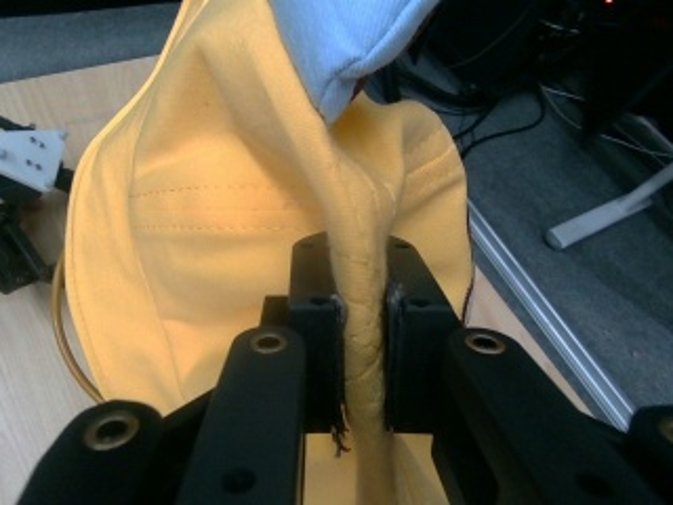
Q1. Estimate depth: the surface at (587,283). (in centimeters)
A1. about 138.8 centimeters

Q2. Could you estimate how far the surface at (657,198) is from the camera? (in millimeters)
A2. about 1662 millimeters

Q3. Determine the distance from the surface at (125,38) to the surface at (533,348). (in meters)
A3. about 1.405 meters

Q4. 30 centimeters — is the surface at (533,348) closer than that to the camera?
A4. no

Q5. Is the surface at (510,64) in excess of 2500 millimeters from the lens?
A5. no

